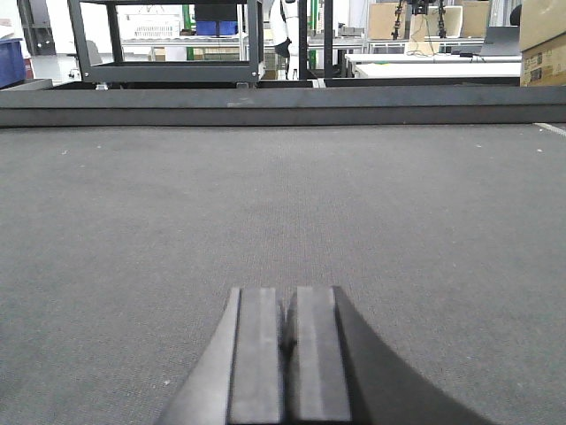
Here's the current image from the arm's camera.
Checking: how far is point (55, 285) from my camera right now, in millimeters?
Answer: 413
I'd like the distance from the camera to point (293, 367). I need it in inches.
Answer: 3.4
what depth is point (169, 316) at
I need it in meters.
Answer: 0.367
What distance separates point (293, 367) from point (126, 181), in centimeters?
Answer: 63.3
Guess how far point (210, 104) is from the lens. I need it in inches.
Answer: 37.8
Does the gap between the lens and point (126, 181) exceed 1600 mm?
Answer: no
